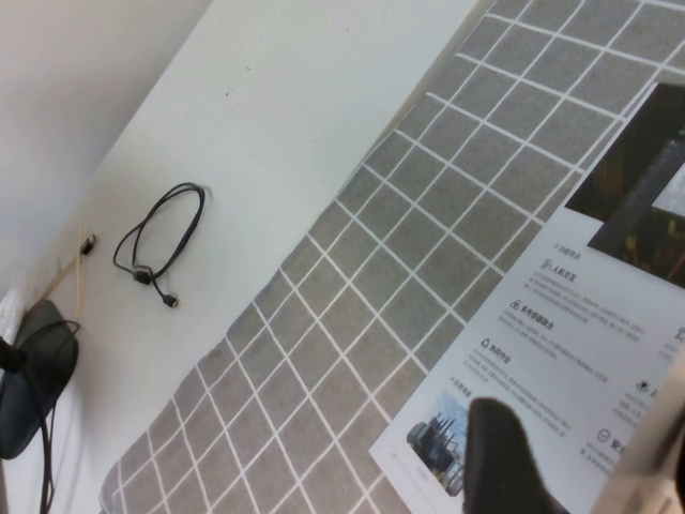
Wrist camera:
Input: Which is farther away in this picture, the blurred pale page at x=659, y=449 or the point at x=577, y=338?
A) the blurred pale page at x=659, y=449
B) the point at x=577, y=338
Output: B
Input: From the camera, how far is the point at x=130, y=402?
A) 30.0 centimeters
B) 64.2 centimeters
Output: B
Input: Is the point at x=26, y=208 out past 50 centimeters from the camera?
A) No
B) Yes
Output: B
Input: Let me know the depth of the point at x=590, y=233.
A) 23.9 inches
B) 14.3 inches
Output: B
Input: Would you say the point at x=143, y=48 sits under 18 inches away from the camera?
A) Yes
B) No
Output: B
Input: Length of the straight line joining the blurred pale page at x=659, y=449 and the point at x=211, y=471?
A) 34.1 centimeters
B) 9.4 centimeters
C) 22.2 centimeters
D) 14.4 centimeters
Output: A
